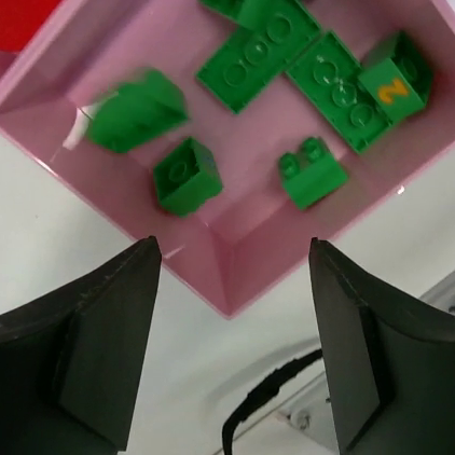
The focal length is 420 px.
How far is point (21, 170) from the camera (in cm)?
26.1
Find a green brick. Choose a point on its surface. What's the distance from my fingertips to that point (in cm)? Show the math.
Where the fingertips would meet: at (232, 249), depth: about 14.9 cm
Green brick: at (326, 72), depth: about 22.4 cm
Forward = object depth - fingertip depth = 22.4 - 14.9 = 7.5 cm
Right of the fingertips: about 4.6 cm
Down from the fingertips: about -8.4 cm
Total distance = sqrt(forward^2 + right^2 + down^2) = sqrt(7.5^2 + 4.6^2 + (-8.4)^2) = 12.2 cm
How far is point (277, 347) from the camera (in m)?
0.318
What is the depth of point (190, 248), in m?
0.233
